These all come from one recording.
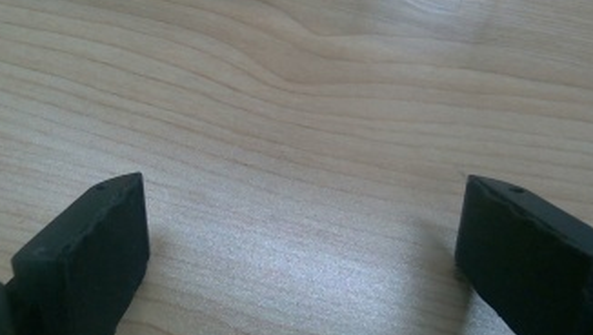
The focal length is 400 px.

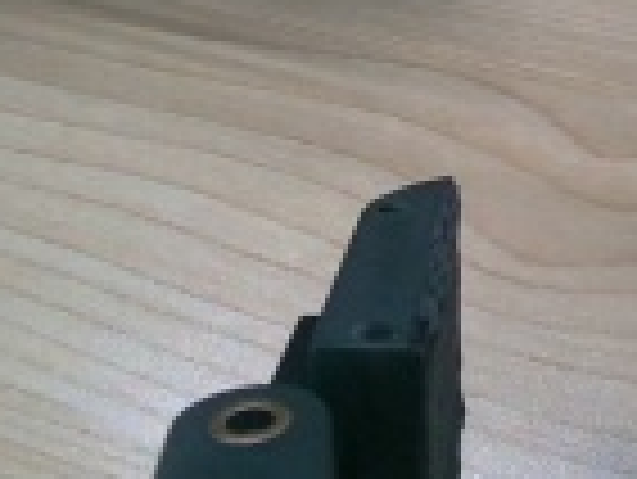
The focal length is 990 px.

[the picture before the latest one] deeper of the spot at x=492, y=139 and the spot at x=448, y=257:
spot at x=492, y=139
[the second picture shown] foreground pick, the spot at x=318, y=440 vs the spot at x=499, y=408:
spot at x=318, y=440
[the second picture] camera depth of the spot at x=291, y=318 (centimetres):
16
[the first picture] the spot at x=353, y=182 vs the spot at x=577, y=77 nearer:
spot at x=353, y=182
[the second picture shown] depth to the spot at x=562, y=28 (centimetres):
19
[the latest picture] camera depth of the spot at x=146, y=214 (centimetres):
18
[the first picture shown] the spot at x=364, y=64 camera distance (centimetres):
14
